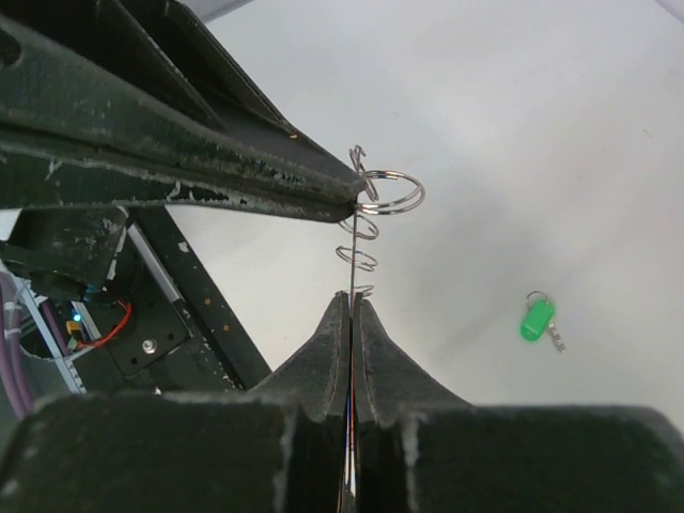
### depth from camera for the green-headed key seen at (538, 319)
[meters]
Looks like 0.464 m.

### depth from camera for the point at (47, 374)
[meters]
Looks like 0.447 m.

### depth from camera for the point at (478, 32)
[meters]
Looks like 0.601 m.

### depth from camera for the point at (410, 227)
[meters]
Looks like 0.506 m.

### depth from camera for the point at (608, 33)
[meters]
Looks like 0.603 m.

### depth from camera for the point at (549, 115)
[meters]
Looks like 0.557 m.

